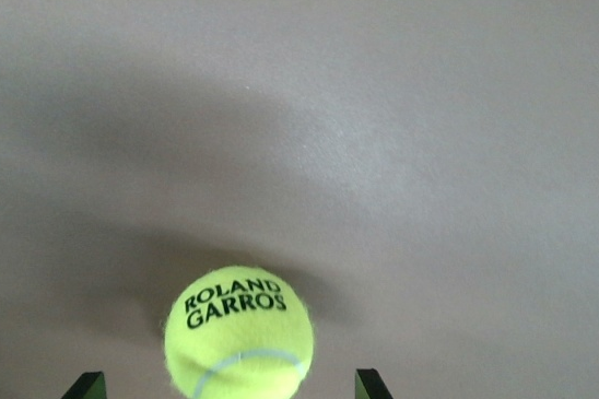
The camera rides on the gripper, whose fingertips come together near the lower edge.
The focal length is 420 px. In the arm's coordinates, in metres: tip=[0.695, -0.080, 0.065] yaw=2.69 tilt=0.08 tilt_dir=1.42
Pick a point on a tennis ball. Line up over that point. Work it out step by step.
Tennis ball: pixel (238, 328)
Where the gripper would land: (231, 374)
Error right in the picture ~ 0.003 m
Error up in the picture ~ 0.018 m
Picture right, in the arm's axes = (cos(yaw), sin(yaw)) = (cos(2.69), sin(2.69)) = (-0.900, 0.436)
Picture up, in the arm's axes = (-sin(yaw), cos(yaw)) = (-0.436, -0.900)
Move = error right * picture right + error up * picture up = 0.003 * (-0.900, 0.436) + 0.018 * (-0.436, -0.900) = (-0.011, -0.015) m
New position = tip + move = (0.695, -0.080) + (-0.011, -0.015) = (0.684, -0.095) m
Distance to move = sqrt((-0.011)**2 + (-0.015)**2) = 0.019 m
Lined up already (within 0.02 m)? 0.019 < 0.02, so yes
